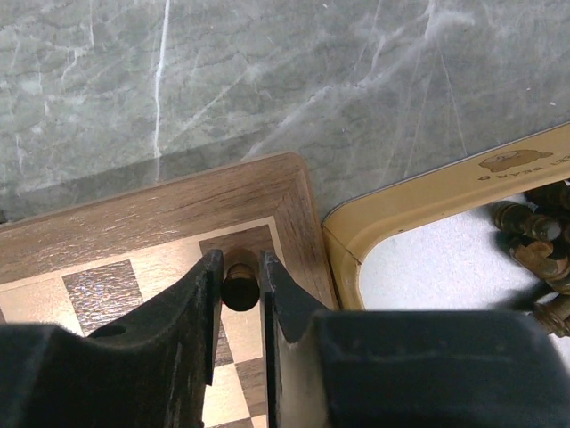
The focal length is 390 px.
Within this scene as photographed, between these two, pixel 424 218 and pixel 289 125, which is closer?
pixel 424 218

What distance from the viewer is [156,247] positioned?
0.532ft

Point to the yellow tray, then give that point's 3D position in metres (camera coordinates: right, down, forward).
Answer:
(442, 178), at (0.070, -0.016, 0.179)

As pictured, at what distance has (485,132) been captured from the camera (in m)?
0.195

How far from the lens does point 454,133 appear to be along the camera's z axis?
0.634 feet

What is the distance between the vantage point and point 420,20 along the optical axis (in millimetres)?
181

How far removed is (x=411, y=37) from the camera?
0.181 metres

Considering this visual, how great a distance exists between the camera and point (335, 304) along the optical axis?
0.178 metres

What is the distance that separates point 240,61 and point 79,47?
0.236 ft

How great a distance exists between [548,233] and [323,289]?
10.1 centimetres

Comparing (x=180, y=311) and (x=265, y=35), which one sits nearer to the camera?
(x=180, y=311)

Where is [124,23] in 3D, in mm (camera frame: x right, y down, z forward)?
(-71, -84, 165)

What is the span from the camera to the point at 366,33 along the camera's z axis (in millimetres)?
179

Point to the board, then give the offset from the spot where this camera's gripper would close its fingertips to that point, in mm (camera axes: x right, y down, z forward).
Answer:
[139,214], offset (-44, -18, 10)

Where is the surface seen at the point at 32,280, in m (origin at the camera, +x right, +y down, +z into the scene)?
(-0.109, 0.029, 0.159)

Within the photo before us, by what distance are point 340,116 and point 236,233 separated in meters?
0.075

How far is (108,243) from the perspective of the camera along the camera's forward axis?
0.159 metres

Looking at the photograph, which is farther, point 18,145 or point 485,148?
point 485,148

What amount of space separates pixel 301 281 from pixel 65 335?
138mm
